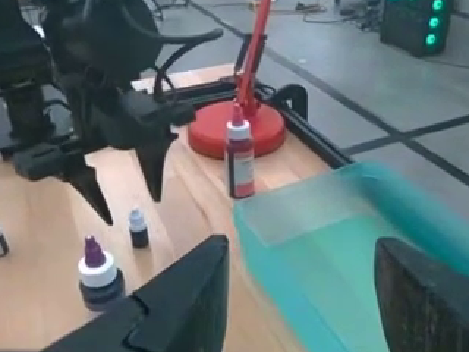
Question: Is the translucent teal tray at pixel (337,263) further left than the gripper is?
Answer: no

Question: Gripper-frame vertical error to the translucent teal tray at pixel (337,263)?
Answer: down: 7.7 in

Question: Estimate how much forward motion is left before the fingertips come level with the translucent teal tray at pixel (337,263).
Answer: about 13.5 in

